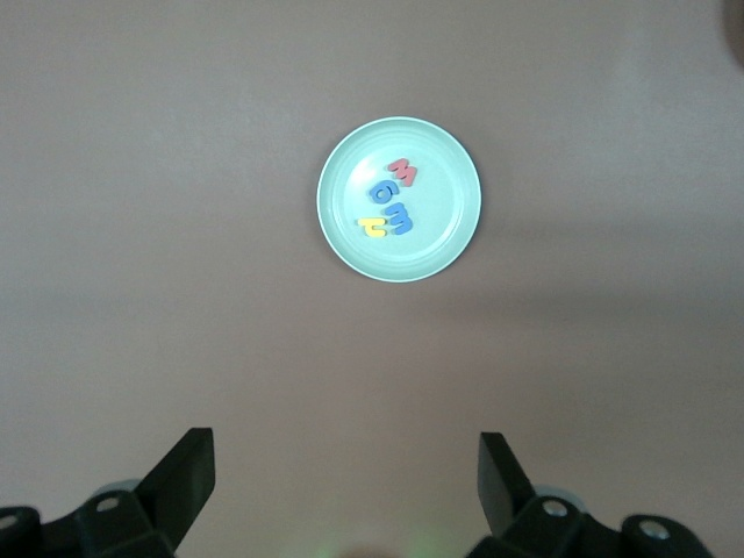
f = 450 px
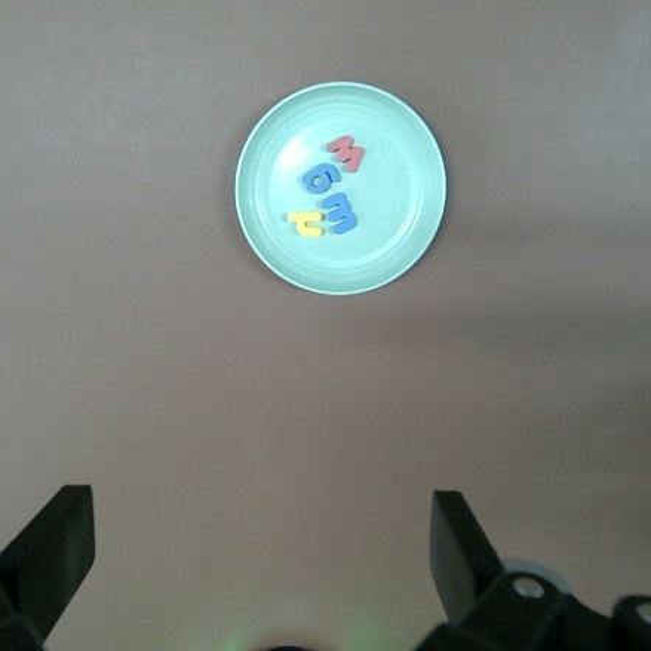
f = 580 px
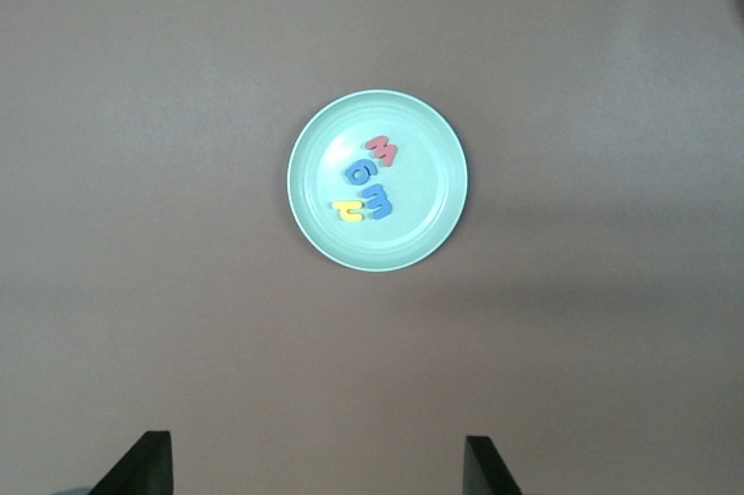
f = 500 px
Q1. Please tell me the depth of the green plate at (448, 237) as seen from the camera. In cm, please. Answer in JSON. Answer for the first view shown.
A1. {"value_cm": 57}

